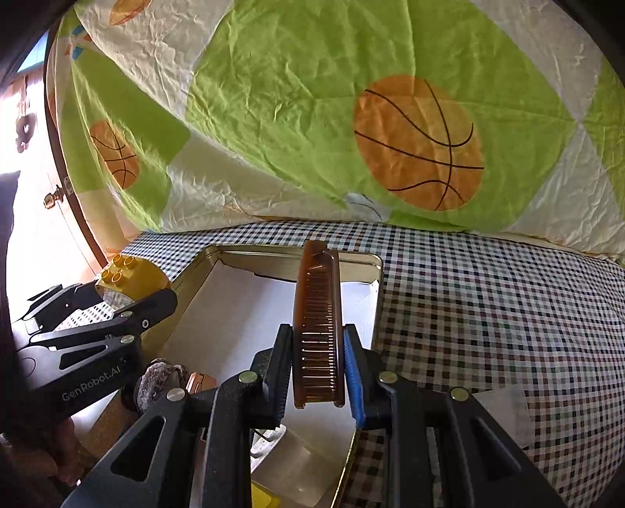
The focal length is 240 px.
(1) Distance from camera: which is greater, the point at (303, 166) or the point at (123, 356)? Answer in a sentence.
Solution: It's the point at (303, 166).
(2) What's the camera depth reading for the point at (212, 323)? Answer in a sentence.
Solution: The depth is 22.2 centimetres.
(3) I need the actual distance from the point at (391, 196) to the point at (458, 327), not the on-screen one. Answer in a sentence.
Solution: The distance is about 16.8 centimetres.
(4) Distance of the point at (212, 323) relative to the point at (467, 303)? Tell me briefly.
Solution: Just about 26.2 centimetres.
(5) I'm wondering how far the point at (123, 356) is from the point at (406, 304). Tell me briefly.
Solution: Around 23.0 centimetres, point to point.
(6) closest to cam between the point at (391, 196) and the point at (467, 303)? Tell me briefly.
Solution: the point at (467, 303)
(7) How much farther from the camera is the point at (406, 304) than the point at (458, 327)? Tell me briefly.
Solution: 3.3 centimetres.
